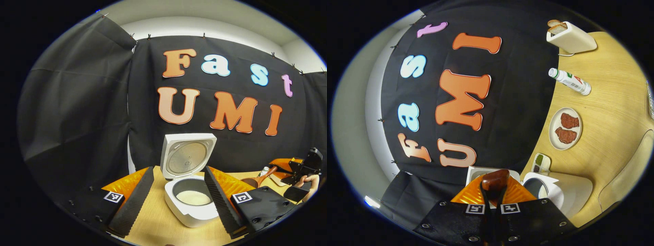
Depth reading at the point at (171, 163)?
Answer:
400mm or so.
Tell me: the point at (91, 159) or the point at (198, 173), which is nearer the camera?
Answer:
It looks like the point at (91, 159) is nearer.
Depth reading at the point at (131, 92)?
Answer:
That's 893mm.
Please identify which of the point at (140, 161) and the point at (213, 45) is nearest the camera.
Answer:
That's the point at (213, 45).
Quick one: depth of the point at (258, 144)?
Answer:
628mm or so.
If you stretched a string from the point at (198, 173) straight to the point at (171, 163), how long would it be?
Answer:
It comes to 433mm.
